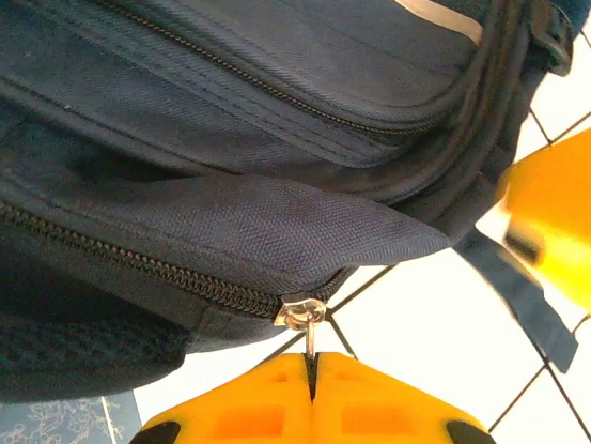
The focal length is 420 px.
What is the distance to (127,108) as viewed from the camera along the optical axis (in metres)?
0.138

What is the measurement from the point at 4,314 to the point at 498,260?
0.229 meters

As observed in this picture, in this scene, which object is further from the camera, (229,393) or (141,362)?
(141,362)

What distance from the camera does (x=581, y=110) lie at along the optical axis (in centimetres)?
30.0

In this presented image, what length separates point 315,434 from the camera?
0.060 m

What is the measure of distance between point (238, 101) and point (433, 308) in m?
0.144

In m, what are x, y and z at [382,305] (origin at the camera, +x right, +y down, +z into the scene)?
(0.043, 0.041, 0.207)

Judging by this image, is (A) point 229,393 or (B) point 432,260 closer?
(A) point 229,393

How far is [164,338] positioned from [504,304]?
0.620ft

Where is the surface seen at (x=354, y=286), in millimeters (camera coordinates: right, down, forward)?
(28, 31, 204)

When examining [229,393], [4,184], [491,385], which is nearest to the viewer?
[229,393]

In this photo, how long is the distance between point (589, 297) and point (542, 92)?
0.652 ft

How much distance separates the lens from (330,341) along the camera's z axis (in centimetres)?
19.3

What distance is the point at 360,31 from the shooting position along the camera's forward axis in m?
0.169

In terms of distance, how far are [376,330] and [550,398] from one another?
0.120 meters

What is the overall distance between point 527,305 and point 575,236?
180 mm

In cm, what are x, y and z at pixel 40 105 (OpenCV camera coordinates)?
(-7.7, -3.5, 12.8)

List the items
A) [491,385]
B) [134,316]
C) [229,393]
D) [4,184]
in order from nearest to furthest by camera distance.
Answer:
[229,393]
[4,184]
[134,316]
[491,385]

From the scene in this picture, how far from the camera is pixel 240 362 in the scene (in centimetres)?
17.6

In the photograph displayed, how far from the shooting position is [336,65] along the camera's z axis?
16.1 centimetres

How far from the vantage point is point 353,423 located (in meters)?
0.072

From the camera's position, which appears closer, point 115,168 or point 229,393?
point 229,393

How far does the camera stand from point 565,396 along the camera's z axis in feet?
0.785
